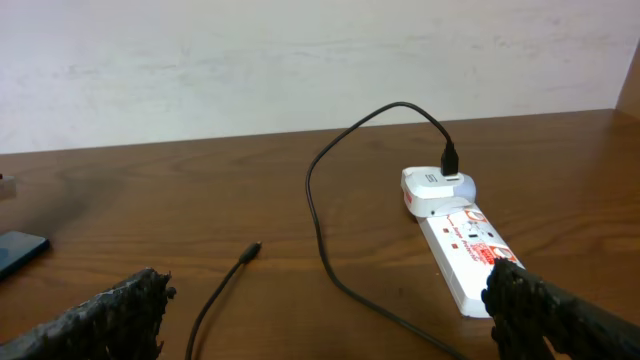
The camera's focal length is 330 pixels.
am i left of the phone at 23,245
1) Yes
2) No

2

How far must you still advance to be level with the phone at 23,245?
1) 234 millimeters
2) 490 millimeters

1

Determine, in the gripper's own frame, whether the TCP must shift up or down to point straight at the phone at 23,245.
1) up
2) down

2

